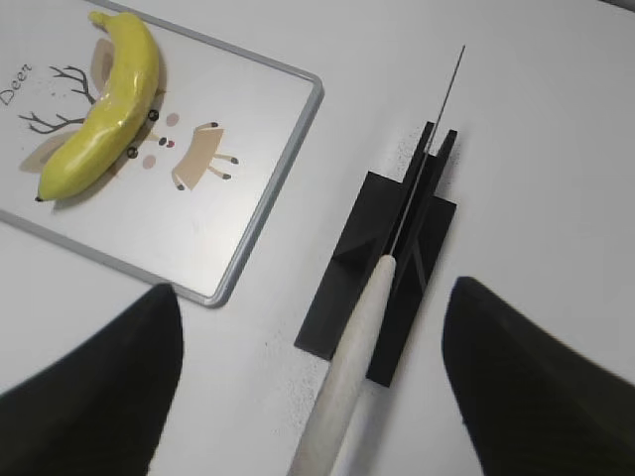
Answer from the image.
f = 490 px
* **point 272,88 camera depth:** 42.7 centimeters
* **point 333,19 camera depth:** 44.7 centimeters
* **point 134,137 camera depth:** 41.8 centimeters
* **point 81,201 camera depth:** 40.7 centimeters
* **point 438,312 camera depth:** 38.1 centimeters
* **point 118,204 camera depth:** 40.5 centimeters
